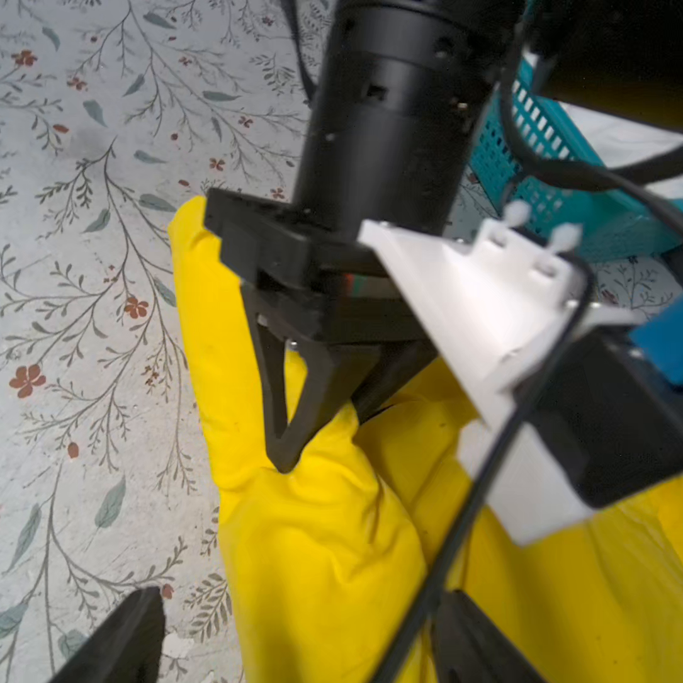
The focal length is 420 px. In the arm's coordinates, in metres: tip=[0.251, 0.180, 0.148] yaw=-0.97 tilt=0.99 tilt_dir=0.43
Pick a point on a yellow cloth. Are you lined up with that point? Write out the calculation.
Yellow cloth: at (337, 556)
Where the gripper would land if lowered vertically: (254, 615)
Error right in the picture ~ 0.025 m
Error up in the picture ~ 0.018 m
Picture right, in the arm's axes = (cos(yaw), sin(yaw)) = (cos(-0.97), sin(-0.97)) = (0.565, -0.825)
Picture up, in the arm's axes = (-sin(yaw), cos(yaw)) = (0.825, 0.565)
Move = error right * picture right + error up * picture up = 0.025 * (0.565, -0.825) + 0.018 * (0.825, 0.565) = (0.029, -0.010) m
Goal = tip + move = (0.251, 0.180) + (0.029, -0.010) = (0.280, 0.170) m
Length of the move = sqrt(0.029**2 + (-0.010)**2) = 0.031 m
Lined up (within 0.02 m)? 0.031 >= 0.02, so no
